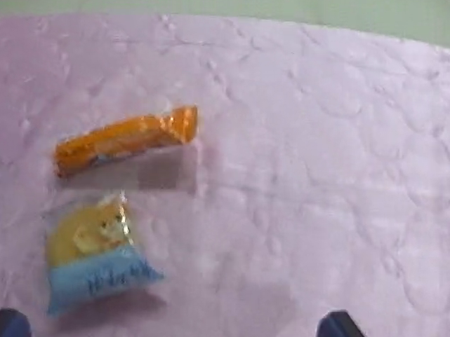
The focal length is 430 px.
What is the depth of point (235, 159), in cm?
29.2
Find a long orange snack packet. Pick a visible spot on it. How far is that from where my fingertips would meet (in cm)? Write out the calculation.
Where the fingertips would meet: at (176, 317), depth ≈ 12.9 cm
Long orange snack packet: at (126, 139), depth ≈ 28.1 cm
Forward = object depth − fingertip depth = 28.1 − 12.9 = 15.2 cm
Right of the fingertips ≈ -3.2 cm
Down from the fingertips ≈ -7.6 cm
Total distance = √(forward² + right² + down²) = √(15.2² + (-3.2)² + (-7.6)²) = 17.3 cm
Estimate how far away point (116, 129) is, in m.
0.281
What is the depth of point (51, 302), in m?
0.229
